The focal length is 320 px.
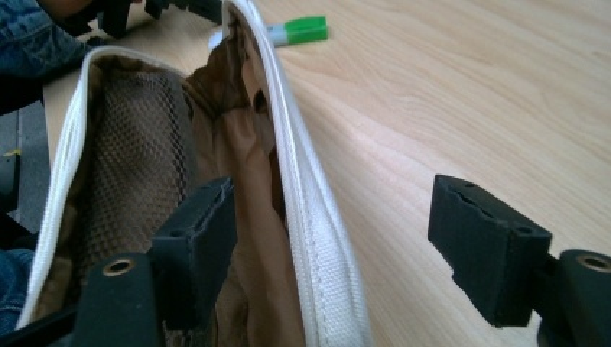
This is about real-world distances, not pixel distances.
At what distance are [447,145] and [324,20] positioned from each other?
17.4 centimetres

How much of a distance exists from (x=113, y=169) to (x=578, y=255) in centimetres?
17.3

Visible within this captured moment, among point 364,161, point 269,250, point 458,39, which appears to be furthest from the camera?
point 458,39

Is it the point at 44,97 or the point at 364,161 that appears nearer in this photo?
the point at 364,161

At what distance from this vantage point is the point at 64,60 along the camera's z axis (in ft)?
1.096

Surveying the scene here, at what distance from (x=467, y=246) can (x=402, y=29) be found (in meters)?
0.273

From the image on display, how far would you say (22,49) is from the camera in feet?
1.004

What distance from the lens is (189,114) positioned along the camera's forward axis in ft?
0.688

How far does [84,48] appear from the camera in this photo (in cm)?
34.0

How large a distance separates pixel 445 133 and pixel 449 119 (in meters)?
0.015

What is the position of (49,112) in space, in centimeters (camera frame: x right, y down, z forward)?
(-26.1, -6.3, 31.8)

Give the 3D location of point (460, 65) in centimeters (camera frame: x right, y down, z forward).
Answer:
(12.8, -8.9, 25.9)

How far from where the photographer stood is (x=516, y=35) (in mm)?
269

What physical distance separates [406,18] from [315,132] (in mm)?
164

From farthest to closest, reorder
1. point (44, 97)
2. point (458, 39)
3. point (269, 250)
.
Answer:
1. point (44, 97)
2. point (458, 39)
3. point (269, 250)

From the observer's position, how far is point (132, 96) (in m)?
0.181

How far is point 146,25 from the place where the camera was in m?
0.386

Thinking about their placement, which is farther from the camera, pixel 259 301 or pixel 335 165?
pixel 335 165

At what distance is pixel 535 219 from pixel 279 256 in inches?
5.89

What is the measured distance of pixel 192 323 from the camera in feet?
0.222

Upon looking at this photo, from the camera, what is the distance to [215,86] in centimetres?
23.3

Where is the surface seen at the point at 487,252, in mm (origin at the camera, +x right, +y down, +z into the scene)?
(42, 18, 72)

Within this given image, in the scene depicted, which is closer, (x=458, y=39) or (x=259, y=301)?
(x=259, y=301)
